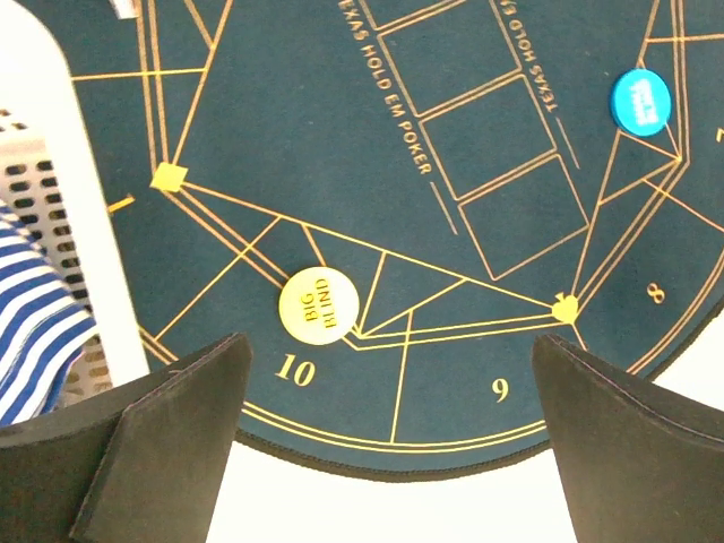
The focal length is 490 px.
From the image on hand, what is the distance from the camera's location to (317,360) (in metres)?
0.33

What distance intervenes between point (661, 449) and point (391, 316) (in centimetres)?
26.0

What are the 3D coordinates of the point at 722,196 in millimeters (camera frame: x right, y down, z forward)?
(295, -62, 373)

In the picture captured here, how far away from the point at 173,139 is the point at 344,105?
0.358 feet

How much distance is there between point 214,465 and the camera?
12.2cm

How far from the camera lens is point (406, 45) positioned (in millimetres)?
330

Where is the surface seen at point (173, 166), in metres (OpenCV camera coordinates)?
(-0.115, -0.064, 0.309)

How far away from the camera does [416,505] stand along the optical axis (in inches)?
13.49

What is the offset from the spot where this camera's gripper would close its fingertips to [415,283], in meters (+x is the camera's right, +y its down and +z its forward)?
(0.028, -0.012, 0.186)

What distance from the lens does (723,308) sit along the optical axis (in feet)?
1.23

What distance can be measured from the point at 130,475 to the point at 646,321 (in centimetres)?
38.4

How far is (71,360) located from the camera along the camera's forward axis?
0.718ft

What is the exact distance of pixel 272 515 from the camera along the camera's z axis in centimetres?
32.7

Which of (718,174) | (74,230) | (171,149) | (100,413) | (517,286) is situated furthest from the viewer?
(718,174)

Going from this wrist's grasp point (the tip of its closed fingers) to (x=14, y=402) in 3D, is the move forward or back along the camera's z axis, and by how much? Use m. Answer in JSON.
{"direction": "forward", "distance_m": 0.069}

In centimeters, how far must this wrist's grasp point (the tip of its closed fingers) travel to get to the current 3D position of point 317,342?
17.7

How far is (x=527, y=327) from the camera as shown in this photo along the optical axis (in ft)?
1.15

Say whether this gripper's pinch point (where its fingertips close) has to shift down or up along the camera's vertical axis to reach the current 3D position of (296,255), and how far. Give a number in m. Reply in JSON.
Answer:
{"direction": "up", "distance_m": 0.031}

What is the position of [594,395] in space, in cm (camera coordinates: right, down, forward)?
(4.9, 2.6, 9.9)

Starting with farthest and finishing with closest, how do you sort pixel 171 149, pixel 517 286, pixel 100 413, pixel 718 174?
pixel 718 174
pixel 517 286
pixel 171 149
pixel 100 413

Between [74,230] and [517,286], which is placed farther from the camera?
[517,286]

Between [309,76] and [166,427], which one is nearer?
[166,427]

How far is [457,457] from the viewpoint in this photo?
34.2 cm

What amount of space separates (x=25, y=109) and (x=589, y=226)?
36.0 centimetres

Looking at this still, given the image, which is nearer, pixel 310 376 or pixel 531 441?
pixel 310 376

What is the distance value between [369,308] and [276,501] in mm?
143

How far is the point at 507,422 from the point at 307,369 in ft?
0.50
